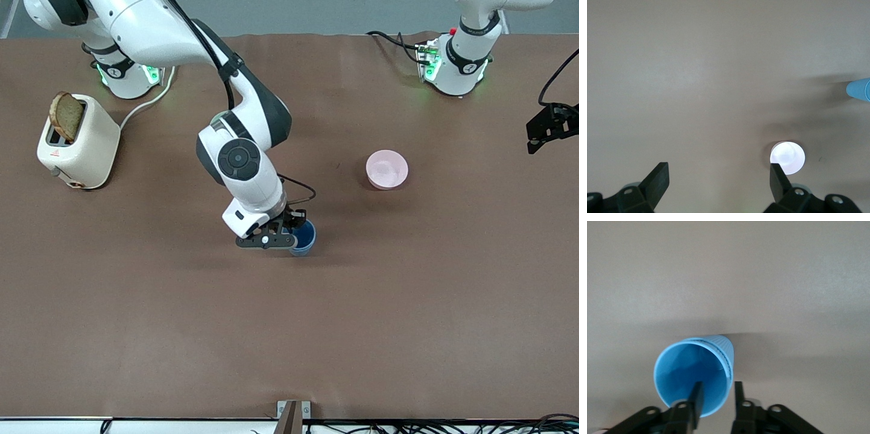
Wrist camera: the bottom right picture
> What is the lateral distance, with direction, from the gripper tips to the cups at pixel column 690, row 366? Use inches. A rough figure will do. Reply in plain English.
For the cups at pixel column 690, row 366: 2 in left.
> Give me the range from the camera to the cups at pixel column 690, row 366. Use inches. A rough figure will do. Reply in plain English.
That's 10 in.
